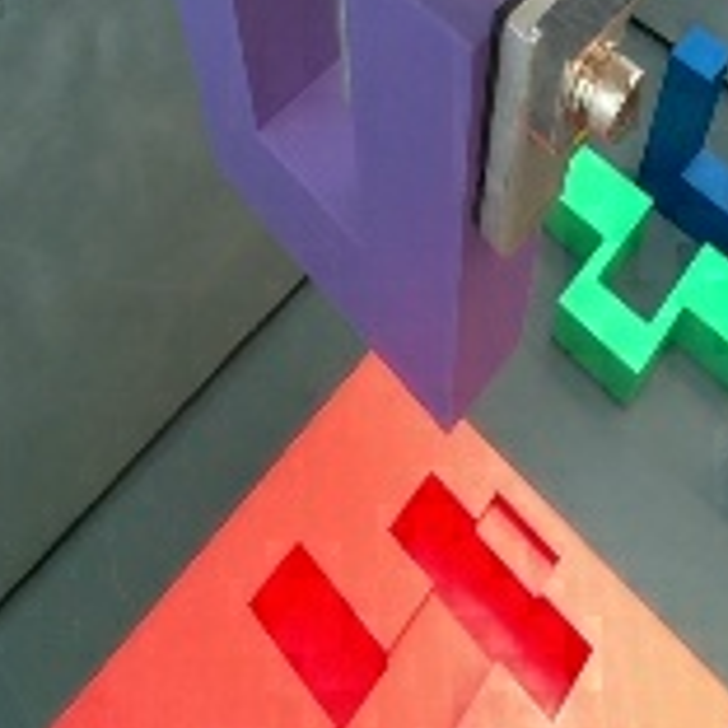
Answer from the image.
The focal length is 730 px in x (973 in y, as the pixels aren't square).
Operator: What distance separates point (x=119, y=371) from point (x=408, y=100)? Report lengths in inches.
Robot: about 13.7 in
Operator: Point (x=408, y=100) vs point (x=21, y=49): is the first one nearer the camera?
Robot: yes
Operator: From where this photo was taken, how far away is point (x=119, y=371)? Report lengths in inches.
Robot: about 17.7 in
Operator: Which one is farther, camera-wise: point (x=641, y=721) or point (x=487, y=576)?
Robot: point (x=487, y=576)
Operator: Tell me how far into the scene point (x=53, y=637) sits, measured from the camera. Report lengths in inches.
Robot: about 16.6 in
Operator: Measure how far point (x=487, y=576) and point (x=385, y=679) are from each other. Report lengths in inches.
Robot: about 3.3 in
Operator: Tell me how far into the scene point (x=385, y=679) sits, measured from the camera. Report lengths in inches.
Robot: about 14.1 in
